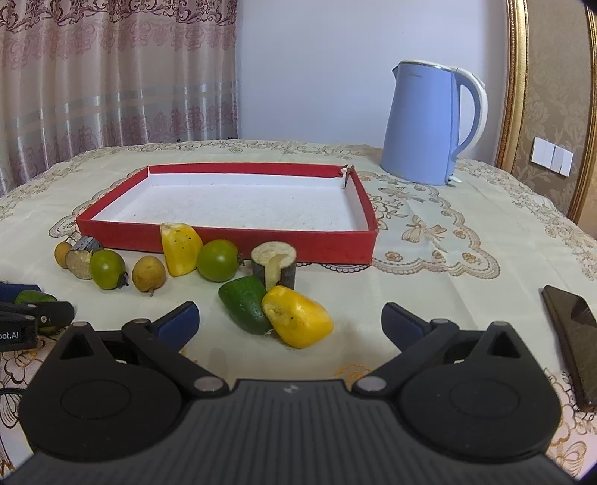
* **deeper of the point at (278, 275) and the point at (54, 201):** The point at (54, 201).
* **measured distance the point at (54, 201) to the point at (272, 177):** 15.9 inches.
* **the point at (435, 61) depth value:** 31.3 inches.
